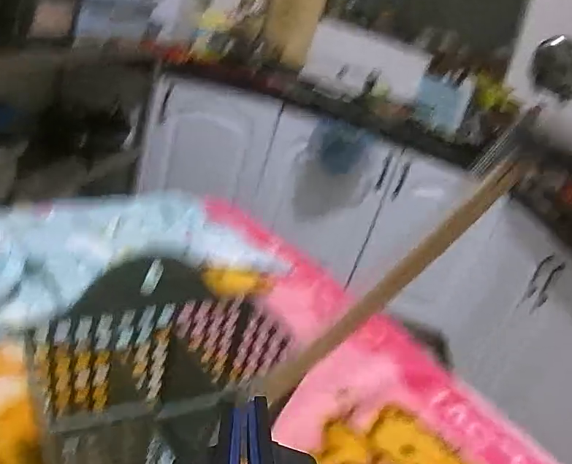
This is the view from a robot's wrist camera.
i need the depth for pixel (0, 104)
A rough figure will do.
I'd say 92cm.
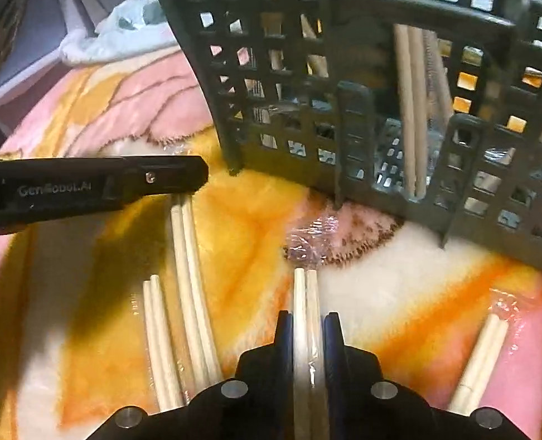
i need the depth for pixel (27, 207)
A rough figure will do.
I'd say 8cm.
